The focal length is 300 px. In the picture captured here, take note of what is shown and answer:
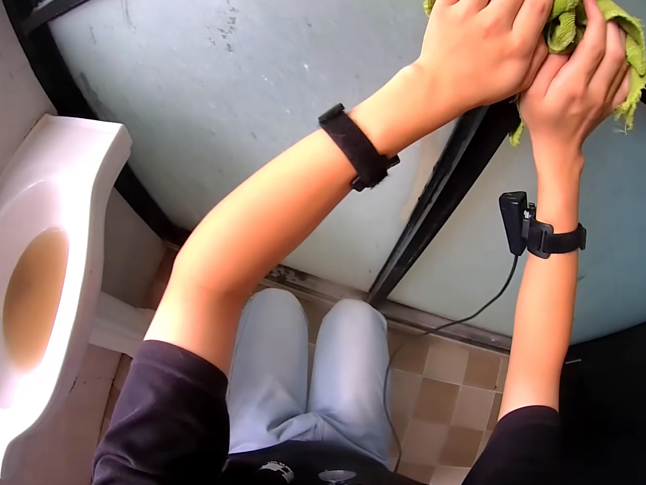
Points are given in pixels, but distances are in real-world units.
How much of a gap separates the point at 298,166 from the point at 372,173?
5.5 cm

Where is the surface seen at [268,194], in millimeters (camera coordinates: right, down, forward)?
(-42, -37, 223)

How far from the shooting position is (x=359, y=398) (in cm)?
53.5

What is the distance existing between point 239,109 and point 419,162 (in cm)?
26.5

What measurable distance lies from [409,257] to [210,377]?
0.417 meters

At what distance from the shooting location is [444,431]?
805 mm

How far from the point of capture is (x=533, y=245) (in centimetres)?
24.0

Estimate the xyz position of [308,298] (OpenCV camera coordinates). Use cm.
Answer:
(-4.7, 17.7, 94.0)

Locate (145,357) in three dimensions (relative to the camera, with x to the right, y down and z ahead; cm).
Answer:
(-13.7, 8.5, 18.5)

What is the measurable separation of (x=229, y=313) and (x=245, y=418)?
14.57 inches

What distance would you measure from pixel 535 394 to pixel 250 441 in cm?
47.6

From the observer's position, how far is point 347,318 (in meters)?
0.638

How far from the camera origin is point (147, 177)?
69.0 cm

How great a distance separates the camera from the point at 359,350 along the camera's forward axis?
0.587 metres

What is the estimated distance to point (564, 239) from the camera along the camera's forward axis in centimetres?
21.4

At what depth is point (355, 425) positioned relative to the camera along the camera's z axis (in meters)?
0.503

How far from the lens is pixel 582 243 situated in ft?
0.675

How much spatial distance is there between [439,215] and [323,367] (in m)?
0.410
